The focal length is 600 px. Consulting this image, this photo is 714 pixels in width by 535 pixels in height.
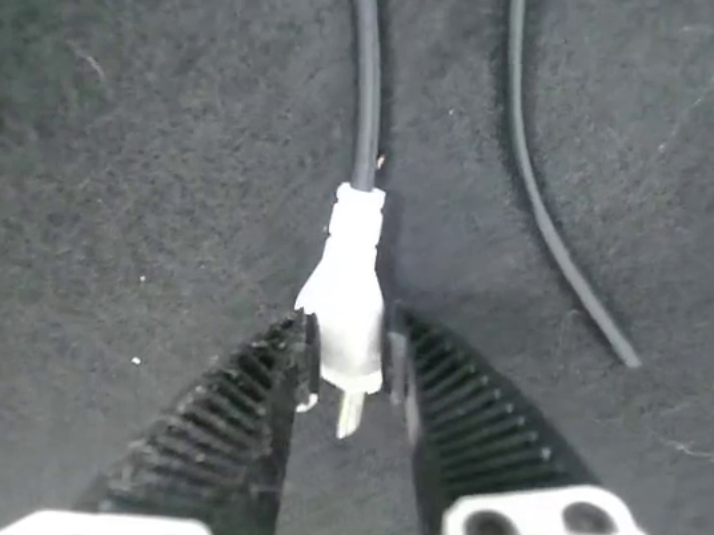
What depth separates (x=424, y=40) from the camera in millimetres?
105

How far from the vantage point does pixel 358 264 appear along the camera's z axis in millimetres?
120

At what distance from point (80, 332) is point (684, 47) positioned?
13.5 cm

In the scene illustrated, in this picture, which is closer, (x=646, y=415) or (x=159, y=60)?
(x=159, y=60)

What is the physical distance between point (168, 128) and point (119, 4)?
0.074 ft

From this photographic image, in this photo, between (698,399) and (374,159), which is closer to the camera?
(374,159)

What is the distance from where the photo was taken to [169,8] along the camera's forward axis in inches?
4.12

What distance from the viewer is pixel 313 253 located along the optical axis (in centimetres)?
12.6

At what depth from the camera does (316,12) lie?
0.341 feet

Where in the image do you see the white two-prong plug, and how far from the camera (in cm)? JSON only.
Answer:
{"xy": [349, 285], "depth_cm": 12.1}

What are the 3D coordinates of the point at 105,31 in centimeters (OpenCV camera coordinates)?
(-4.4, -4.2, 10.7)

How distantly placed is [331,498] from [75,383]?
0.229ft

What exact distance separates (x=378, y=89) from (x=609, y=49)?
4.1cm

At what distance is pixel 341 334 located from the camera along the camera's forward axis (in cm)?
12.4

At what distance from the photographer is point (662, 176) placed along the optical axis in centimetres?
11.6

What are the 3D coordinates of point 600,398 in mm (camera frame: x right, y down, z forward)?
(57, 31, 142)

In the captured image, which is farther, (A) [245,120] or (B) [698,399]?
(B) [698,399]

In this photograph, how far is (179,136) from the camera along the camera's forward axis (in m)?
0.116
